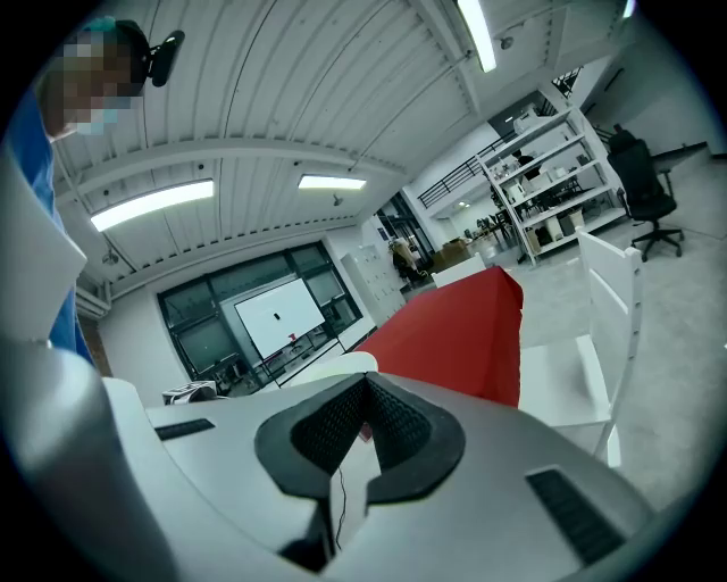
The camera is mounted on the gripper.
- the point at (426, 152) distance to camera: 262.2 centimeters.
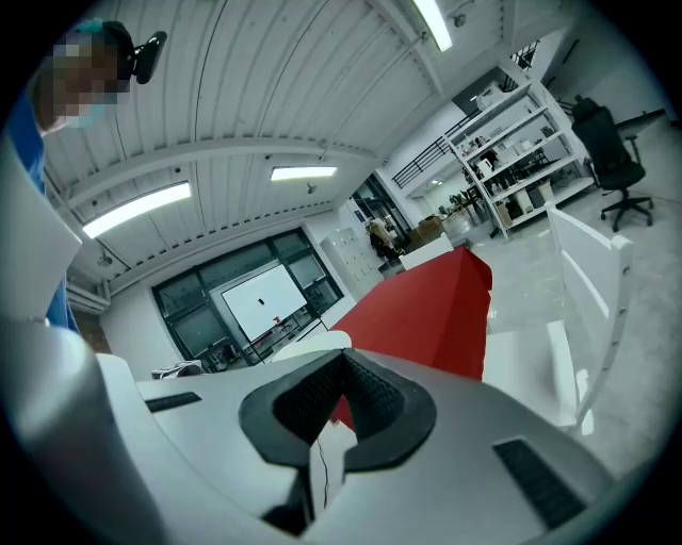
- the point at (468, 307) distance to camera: 38.2 centimeters.
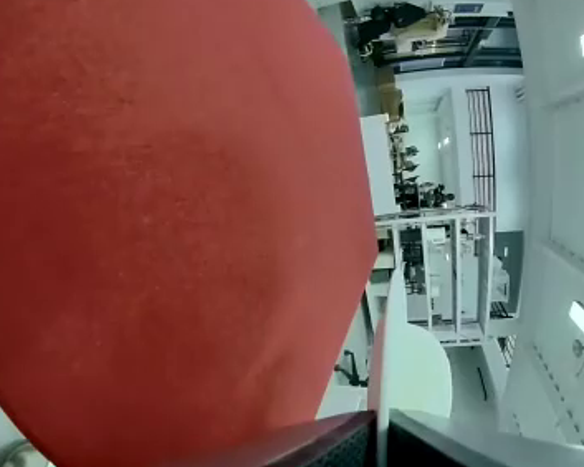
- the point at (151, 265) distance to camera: 11.9 centimeters.
